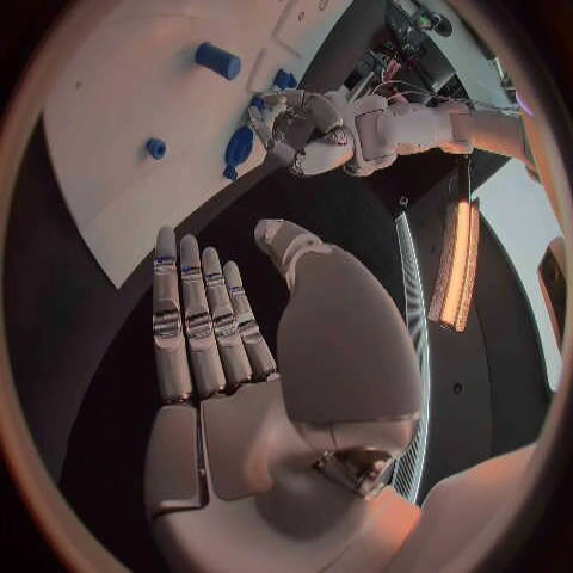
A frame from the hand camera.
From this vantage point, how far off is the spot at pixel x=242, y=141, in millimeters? The spot at pixel x=242, y=141 sits about 220 mm away.
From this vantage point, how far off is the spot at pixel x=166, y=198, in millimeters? The spot at pixel x=166, y=198 sits about 161 mm away.
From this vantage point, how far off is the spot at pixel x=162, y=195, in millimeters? The spot at pixel x=162, y=195 sits about 151 mm away.
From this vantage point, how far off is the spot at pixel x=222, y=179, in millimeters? The spot at pixel x=222, y=179 sits about 267 mm away.
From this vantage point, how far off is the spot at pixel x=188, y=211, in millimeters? The spot at pixel x=188, y=211 sits about 225 mm away.
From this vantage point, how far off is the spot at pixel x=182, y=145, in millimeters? The spot at pixel x=182, y=145 sits about 131 mm away.
